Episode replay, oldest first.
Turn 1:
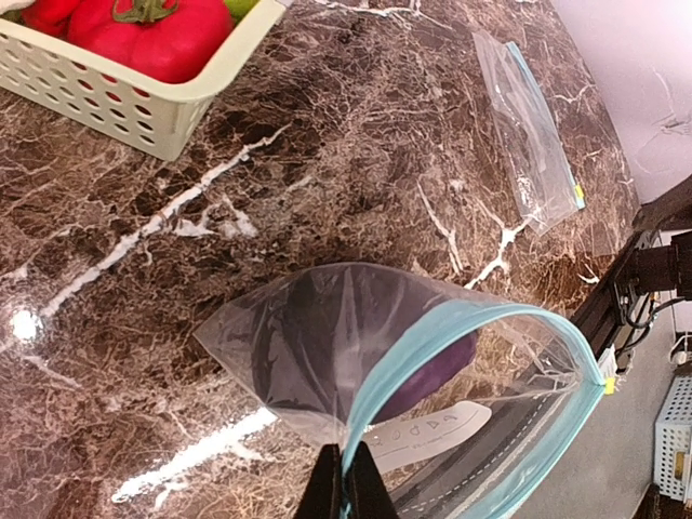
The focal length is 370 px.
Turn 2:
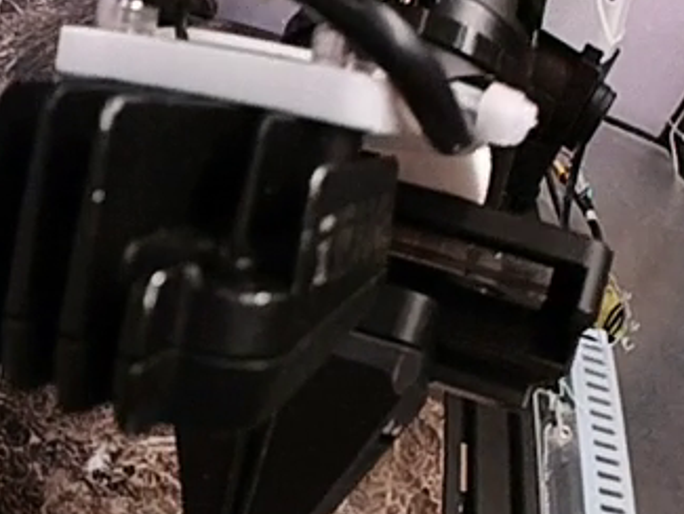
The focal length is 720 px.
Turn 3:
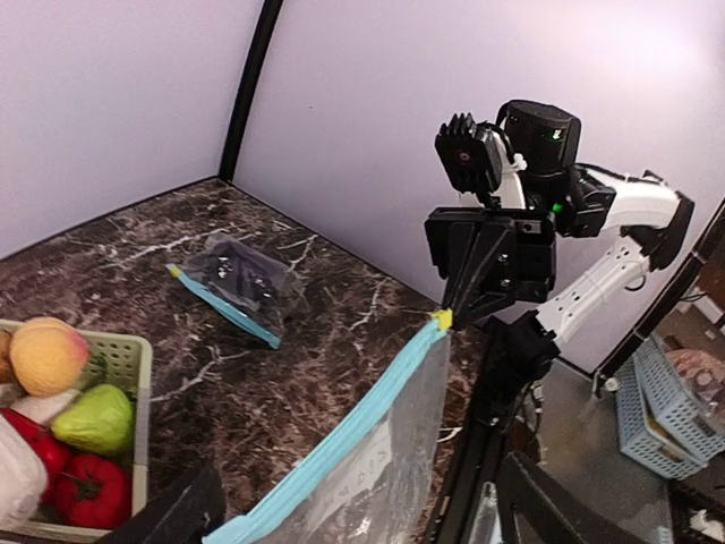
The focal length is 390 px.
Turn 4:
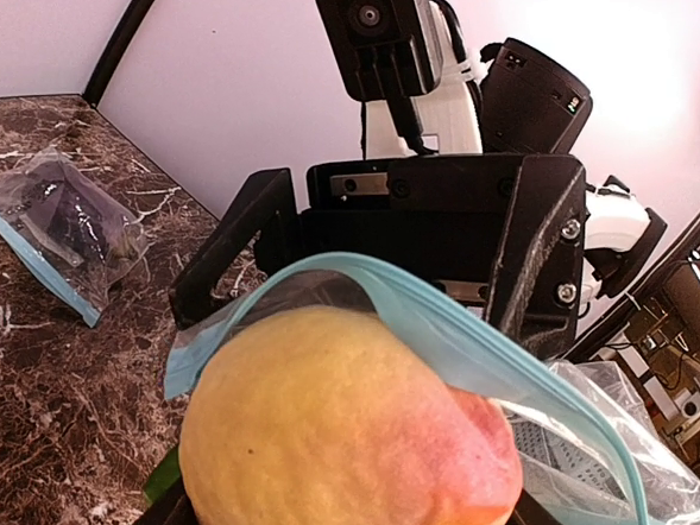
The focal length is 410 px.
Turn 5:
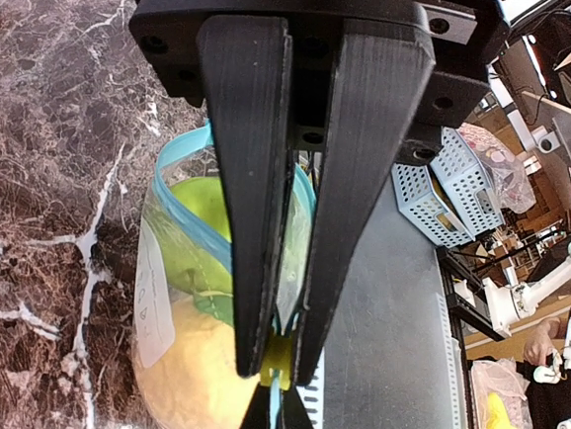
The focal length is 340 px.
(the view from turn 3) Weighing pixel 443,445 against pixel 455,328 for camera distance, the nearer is pixel 455,328.
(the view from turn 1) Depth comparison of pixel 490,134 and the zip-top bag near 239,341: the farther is pixel 490,134.
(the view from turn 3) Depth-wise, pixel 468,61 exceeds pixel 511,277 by 35.0 centimetres.
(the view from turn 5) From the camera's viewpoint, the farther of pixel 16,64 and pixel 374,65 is pixel 16,64.
